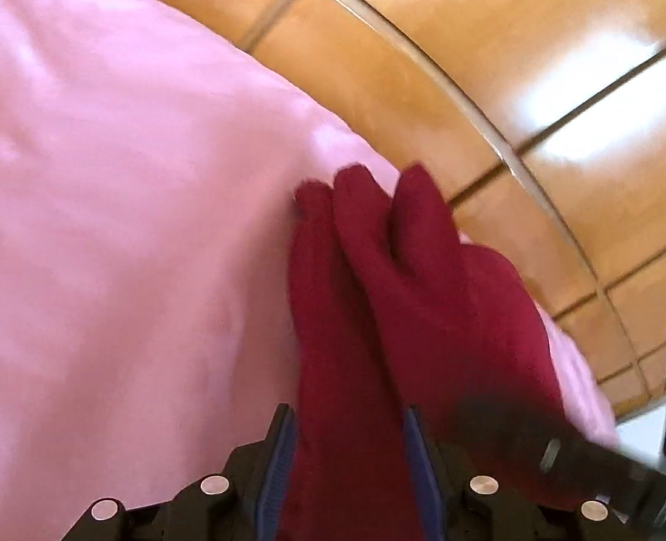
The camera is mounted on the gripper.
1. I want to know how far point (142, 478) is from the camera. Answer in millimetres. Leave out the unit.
105
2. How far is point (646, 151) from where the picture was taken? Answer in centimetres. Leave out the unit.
42.7
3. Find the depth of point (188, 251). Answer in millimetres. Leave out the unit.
182
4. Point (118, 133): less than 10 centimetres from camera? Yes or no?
no
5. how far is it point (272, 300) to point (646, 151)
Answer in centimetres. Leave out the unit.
62.8
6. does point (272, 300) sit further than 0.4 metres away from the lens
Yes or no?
no
